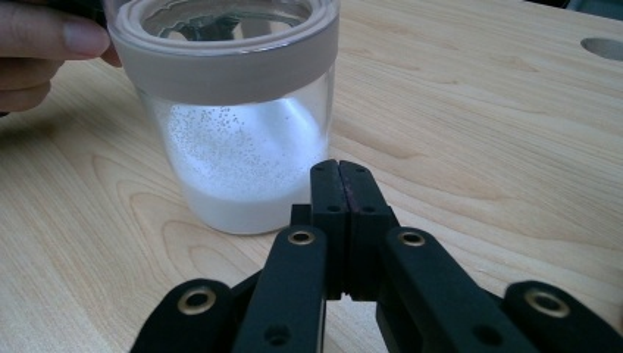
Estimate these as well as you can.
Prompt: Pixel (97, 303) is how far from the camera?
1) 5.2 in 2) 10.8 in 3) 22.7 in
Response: 1) 5.2 in

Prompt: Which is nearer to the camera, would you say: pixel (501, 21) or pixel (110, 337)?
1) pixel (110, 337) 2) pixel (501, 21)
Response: 1) pixel (110, 337)

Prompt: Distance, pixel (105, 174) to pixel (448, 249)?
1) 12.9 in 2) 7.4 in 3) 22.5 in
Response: 2) 7.4 in

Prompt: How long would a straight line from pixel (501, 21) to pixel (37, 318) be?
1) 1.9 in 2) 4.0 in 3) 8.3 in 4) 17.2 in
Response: 4) 17.2 in

